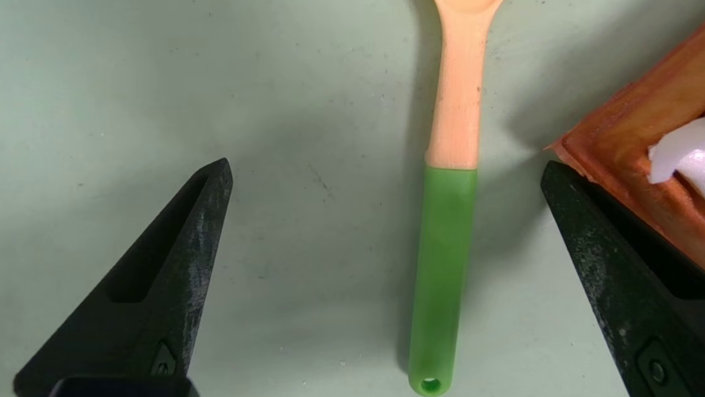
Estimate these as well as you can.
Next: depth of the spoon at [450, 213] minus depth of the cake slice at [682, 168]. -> Around 26 mm
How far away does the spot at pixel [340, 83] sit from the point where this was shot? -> Around 124 mm
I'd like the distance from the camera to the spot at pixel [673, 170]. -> Around 94 mm
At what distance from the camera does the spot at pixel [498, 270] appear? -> Around 134 mm
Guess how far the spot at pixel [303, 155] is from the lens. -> Around 130 mm
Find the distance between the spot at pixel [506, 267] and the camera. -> Around 134 mm
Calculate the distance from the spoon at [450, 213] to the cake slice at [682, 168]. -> Around 55 mm
